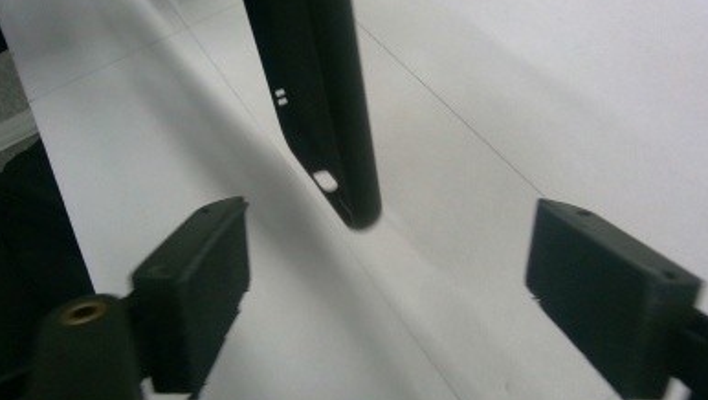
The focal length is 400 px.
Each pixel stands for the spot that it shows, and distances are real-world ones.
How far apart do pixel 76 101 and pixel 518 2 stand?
28.7 centimetres

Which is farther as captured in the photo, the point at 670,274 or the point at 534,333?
the point at 534,333

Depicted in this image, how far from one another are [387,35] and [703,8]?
196 millimetres

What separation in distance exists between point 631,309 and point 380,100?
0.596ft

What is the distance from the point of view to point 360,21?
10.33 inches

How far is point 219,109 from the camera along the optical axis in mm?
233

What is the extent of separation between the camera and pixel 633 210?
0.189m

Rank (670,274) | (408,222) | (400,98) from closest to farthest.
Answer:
(670,274)
(408,222)
(400,98)

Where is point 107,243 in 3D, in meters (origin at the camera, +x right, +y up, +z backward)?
(-0.123, -0.021, -0.197)

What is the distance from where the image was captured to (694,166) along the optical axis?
19.8 cm

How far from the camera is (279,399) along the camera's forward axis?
160 millimetres

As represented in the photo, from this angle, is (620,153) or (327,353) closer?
(327,353)

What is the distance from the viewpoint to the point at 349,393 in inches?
6.28

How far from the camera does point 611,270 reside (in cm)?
7.2

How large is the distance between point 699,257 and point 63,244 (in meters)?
0.329

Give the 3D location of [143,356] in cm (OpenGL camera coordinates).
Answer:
(-3.7, -2.7, -6.9)

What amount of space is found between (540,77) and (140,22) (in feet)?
0.868

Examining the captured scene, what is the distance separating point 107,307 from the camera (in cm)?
6.6

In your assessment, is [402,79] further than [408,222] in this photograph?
Yes

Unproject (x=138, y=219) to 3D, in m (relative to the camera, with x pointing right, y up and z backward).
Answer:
(-0.110, -0.010, -0.202)

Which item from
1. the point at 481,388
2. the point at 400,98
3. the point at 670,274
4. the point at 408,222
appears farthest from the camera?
the point at 400,98

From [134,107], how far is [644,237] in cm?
28.1

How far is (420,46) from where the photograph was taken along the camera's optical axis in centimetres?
24.8
